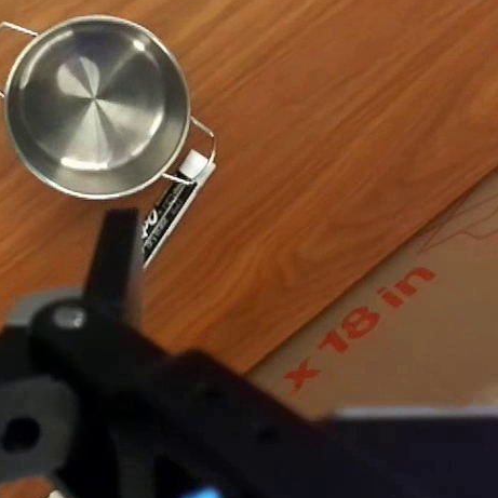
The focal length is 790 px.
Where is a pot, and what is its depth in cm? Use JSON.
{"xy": [97, 103], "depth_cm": 46.7}
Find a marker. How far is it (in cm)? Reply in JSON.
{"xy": [172, 215], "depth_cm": 48.0}
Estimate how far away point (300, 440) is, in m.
0.08
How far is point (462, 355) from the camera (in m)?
0.40
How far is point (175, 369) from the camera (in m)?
0.09
